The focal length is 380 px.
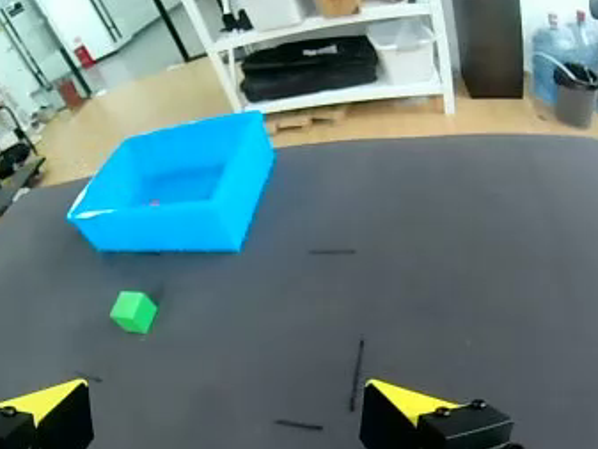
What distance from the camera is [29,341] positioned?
14.51 inches

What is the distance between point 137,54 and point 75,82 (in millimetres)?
891

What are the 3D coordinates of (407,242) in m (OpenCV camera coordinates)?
(0.101, 0.015, 0.341)

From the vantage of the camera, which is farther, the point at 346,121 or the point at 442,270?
the point at 346,121

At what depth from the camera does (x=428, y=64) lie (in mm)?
1641

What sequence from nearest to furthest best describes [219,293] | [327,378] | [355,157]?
[327,378] → [219,293] → [355,157]

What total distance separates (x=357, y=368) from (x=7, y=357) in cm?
43.2

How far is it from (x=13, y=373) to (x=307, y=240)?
15.47 inches

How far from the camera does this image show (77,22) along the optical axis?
10.593 ft

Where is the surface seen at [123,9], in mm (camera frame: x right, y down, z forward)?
(-1740, -2350, 3208)

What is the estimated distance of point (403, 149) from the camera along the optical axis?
0.437 metres

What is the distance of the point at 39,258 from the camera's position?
1.612 feet

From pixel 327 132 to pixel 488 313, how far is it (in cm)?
168.6

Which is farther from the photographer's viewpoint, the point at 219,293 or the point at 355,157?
the point at 355,157

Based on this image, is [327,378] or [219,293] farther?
[219,293]

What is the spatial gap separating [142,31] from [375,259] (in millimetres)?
4088

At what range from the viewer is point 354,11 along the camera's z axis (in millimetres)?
1432

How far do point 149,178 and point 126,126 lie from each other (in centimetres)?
253.0

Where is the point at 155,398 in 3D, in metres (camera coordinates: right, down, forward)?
(-0.122, 0.151, 0.284)

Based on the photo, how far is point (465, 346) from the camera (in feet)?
0.836

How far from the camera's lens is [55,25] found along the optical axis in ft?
10.422

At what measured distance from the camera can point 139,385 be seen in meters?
0.297

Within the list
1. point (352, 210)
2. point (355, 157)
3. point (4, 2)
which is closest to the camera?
point (352, 210)
